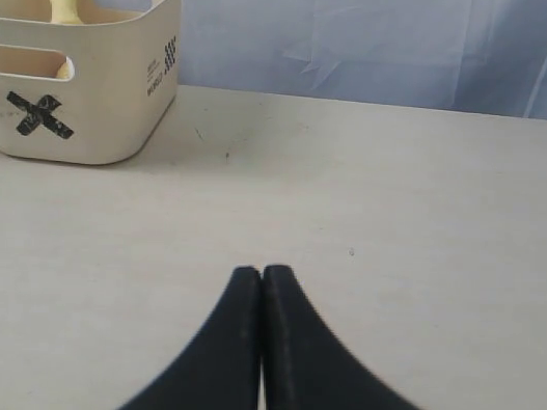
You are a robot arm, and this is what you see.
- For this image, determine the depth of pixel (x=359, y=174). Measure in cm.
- 52.6cm
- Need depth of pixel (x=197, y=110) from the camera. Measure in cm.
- 62.1cm
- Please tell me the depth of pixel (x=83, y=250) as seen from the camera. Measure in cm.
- 40.3cm
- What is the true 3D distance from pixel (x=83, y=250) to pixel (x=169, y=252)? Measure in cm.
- 6.7cm
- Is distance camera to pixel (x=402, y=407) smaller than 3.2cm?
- no
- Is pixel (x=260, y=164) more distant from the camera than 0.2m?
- yes
